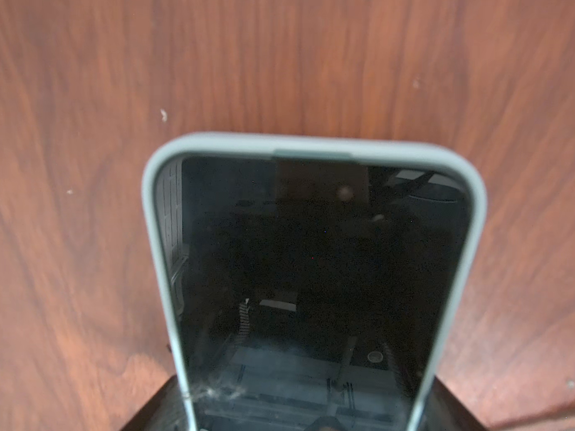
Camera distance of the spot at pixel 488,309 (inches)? 3.2 in
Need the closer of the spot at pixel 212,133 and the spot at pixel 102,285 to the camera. the spot at pixel 212,133
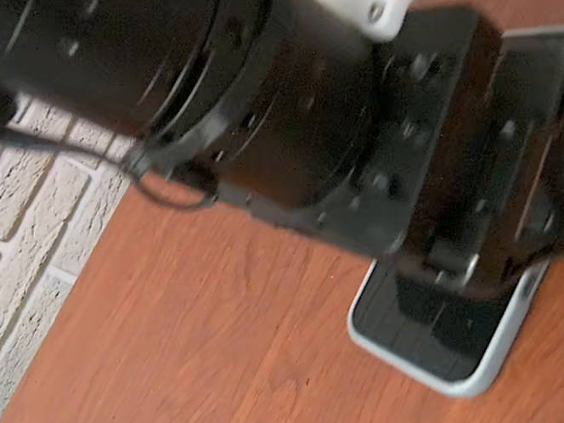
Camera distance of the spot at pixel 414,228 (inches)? 6.2 in
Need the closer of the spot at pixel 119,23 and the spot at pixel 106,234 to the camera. the spot at pixel 119,23
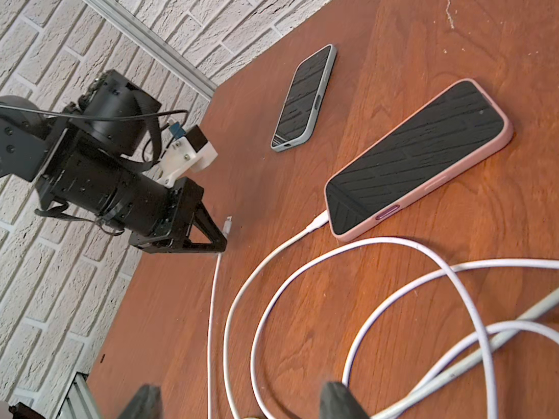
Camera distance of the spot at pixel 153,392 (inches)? 3.4 in
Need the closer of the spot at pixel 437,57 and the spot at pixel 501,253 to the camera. the spot at pixel 501,253
